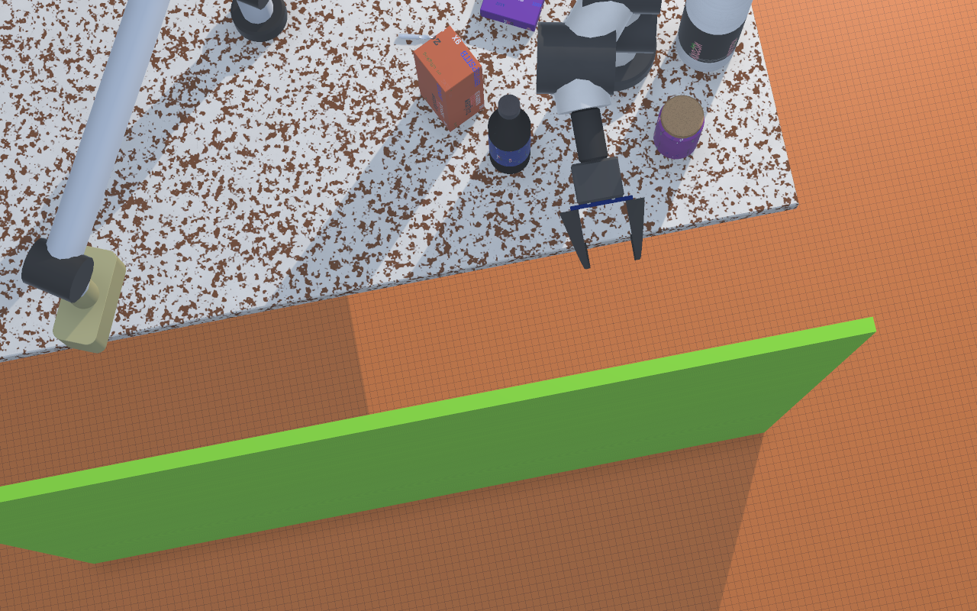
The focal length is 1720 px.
Quick sanity check: the jar at column 678, row 127 more than 20 ft out from the camera? -> No
Say how far the point at column 362, row 38 is from the bottle at column 509, row 136. (in feet) Roughly is fine. -> Approximately 1 ft.
Say the depth of the box at column 449, row 78. (in feet) Roughly is fine. -> I'd estimate 8 ft.
